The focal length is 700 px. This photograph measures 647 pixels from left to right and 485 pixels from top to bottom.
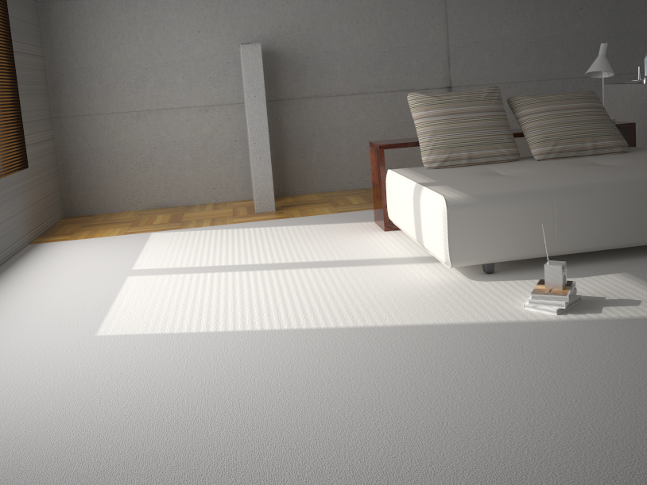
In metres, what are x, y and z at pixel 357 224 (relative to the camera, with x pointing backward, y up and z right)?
(-6.15, 0.16, 0.30)

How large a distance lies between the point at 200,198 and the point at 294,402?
5.33m

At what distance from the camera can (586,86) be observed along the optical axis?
8224 millimetres

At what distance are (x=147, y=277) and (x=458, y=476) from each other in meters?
3.19

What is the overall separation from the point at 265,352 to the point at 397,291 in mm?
1056

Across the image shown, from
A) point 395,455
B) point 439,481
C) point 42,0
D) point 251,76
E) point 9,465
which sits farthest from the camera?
point 42,0

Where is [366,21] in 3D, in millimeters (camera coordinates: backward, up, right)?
(-7724, 2499, 487)

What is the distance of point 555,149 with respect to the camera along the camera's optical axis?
17.6ft

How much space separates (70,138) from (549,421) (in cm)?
641

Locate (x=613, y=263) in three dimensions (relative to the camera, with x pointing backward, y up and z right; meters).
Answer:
(-4.35, -0.13, 1.80)

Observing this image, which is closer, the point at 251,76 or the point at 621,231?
the point at 621,231

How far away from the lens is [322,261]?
499 centimetres

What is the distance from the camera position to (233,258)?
5288mm

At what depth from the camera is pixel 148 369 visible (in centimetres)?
332

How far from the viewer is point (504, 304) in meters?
3.78

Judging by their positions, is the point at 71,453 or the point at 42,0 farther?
the point at 42,0

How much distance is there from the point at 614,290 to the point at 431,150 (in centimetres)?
197

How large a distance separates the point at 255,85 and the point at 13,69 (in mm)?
2490

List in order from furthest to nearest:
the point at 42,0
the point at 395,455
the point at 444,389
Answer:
the point at 42,0, the point at 444,389, the point at 395,455

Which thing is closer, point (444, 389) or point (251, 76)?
point (444, 389)

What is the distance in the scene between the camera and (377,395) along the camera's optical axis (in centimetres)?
285

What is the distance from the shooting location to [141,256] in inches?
220

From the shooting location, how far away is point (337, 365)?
10.4 feet
